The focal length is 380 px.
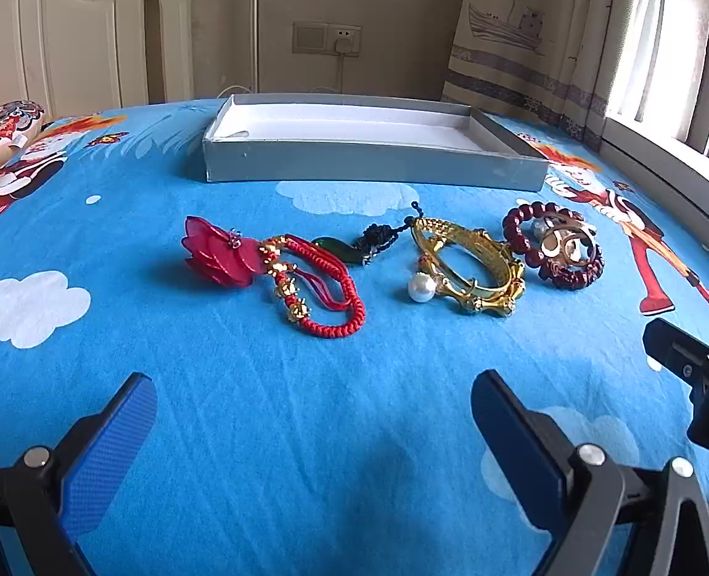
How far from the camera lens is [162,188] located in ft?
0.82

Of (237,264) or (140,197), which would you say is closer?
(237,264)

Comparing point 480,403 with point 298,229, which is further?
point 298,229

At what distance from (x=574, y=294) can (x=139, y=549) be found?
0.25 metres

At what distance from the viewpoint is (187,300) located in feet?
0.55

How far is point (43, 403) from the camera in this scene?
112 millimetres

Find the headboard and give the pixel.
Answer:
(8, 25)

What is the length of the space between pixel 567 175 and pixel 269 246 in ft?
1.14

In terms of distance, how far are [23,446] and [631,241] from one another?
42.8 cm

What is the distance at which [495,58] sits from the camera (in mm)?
619

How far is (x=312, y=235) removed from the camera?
0.22 metres

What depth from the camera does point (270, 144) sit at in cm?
24.6

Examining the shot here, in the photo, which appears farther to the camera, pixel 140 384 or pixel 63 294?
pixel 63 294

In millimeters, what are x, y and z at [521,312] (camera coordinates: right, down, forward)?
(90, 13, 189)

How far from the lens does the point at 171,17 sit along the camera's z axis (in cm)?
64.7

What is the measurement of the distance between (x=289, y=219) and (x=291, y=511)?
17.1 centimetres

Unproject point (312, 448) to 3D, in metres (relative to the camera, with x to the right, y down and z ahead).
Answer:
(-0.013, 0.056, 0.123)

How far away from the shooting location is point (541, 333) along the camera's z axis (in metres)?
0.18
